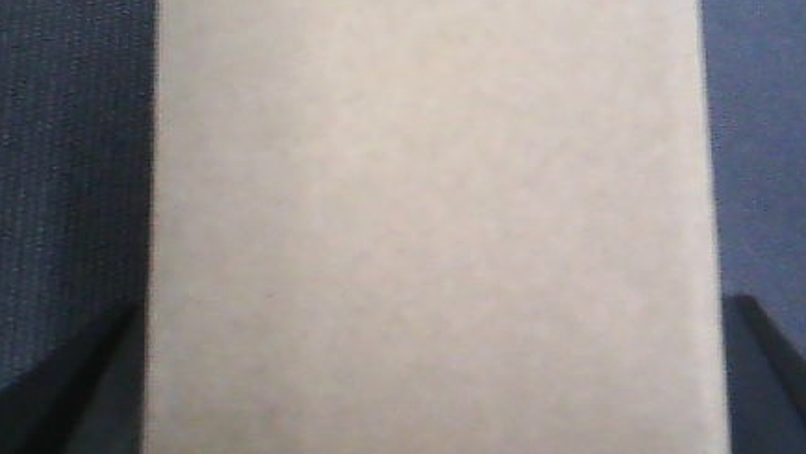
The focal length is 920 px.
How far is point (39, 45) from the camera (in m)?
0.242
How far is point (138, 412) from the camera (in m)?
0.094
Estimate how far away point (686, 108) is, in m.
0.081
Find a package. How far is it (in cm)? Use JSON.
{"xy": [423, 119], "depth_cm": 8.1}
